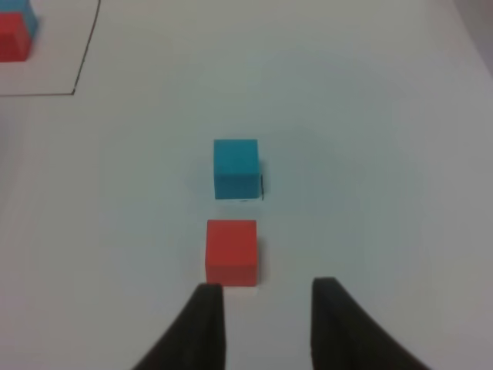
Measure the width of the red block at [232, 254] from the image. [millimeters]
40 millimeters
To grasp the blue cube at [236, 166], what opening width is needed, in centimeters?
4.0 centimeters
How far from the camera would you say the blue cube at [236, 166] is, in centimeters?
41.6 centimeters
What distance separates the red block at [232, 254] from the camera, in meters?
0.362 meters
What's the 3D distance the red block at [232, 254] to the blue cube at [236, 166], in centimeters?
8.9 centimeters
